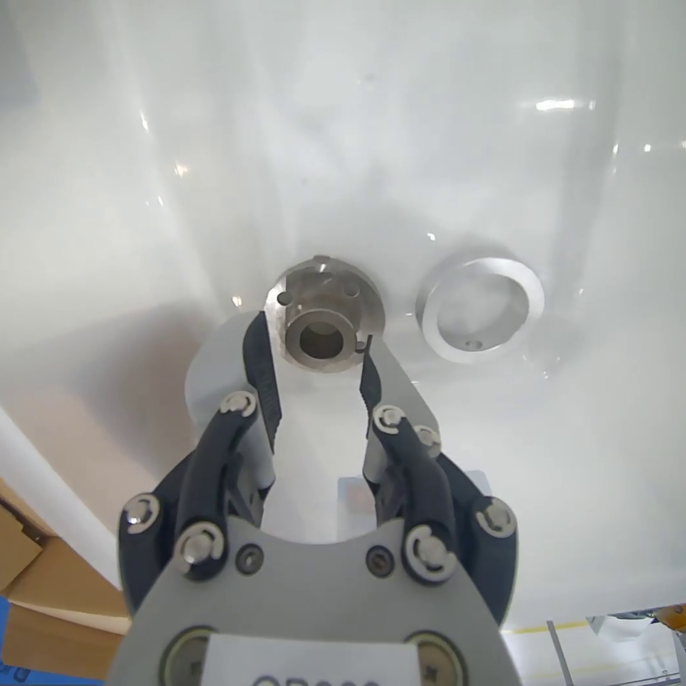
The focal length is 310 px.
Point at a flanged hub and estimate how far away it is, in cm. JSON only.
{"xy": [323, 292], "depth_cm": 13.5}
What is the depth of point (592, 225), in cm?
11.7
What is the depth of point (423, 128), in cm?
10.8
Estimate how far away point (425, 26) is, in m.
0.09
